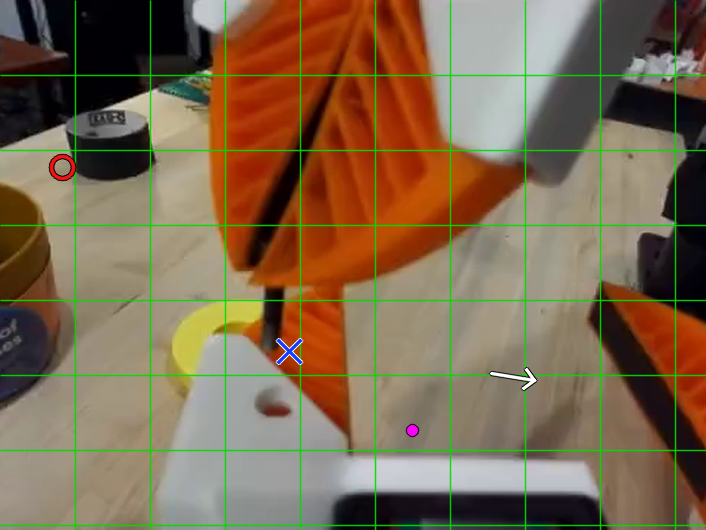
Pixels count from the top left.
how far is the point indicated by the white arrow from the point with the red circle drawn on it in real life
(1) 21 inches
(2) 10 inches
1
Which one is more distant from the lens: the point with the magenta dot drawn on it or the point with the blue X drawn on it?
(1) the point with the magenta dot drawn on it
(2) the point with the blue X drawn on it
1
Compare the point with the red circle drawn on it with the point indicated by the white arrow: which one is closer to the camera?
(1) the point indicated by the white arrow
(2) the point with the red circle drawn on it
1
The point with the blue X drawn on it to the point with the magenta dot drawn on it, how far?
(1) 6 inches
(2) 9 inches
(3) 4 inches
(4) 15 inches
2
